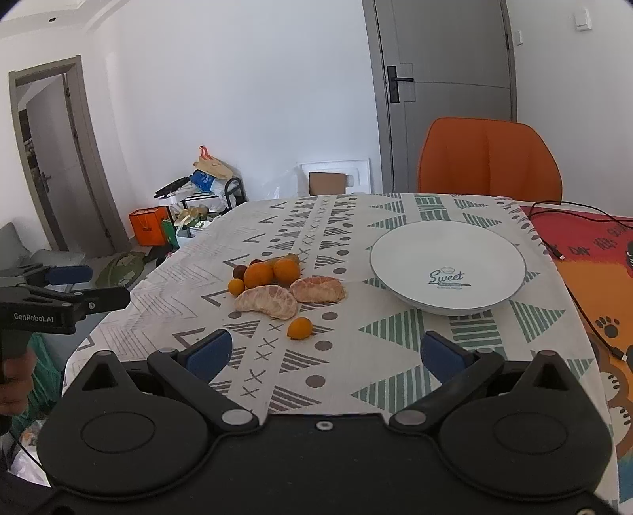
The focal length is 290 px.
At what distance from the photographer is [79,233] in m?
2.303

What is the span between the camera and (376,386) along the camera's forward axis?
0.254 meters

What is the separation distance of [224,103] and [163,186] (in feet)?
3.120

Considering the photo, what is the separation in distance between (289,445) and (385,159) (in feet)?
6.122

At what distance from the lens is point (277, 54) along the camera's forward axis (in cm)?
151.4

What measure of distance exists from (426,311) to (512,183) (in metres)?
0.700

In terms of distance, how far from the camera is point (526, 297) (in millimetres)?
313

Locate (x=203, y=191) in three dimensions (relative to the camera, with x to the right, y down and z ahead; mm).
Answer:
(-836, -487, 1890)

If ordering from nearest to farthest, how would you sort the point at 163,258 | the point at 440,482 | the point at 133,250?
the point at 440,482
the point at 163,258
the point at 133,250

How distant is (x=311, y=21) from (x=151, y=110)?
143.2 cm

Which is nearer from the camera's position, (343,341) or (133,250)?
(343,341)

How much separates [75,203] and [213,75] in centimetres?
193.1

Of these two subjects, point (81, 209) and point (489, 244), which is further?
point (81, 209)

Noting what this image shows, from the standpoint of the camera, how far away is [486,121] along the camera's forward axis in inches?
30.20

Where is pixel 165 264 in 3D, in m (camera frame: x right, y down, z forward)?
(-0.313, 0.004, 0.523)

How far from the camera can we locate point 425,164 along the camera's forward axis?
775 millimetres

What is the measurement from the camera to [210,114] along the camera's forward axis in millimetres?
1820

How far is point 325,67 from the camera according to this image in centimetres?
151.9

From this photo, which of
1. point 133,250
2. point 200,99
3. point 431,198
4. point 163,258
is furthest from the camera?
point 133,250

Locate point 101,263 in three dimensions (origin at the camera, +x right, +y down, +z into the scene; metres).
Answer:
(-2.249, 0.017, 2.349)

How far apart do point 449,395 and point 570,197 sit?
137.0 cm

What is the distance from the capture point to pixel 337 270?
1.406 ft
